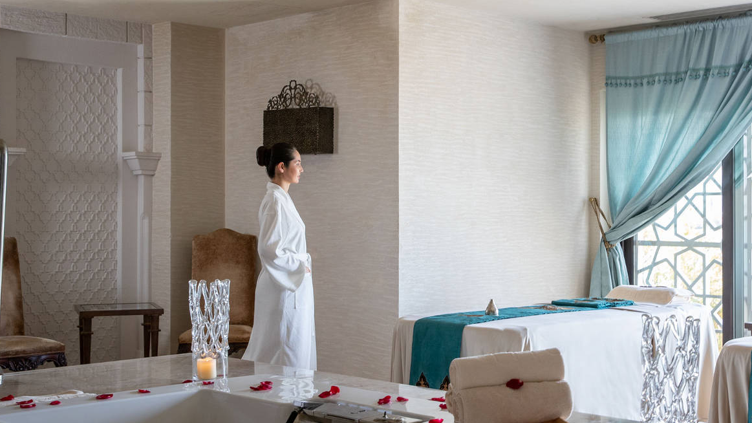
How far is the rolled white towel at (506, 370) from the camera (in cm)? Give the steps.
Endpoints: (449, 374), (563, 363)
Physical size ≈ 18.9 cm
Size in the image = √((563 - 449)² + (374 - 363)²) = 115 px
Focal length ≈ 940 px
Depth = focal length · physical size / size in the image = 940 · 18.9 / 115 = 154.5 cm
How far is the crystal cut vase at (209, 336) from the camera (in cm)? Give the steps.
Endpoints: (204, 280), (204, 381)
Physical size ≈ 24.1 cm
Size in the image = 381 - 280 = 101 px
Depth = focal length · physical size / size in the image = 940 · 24.1 / 101 = 224.3 cm
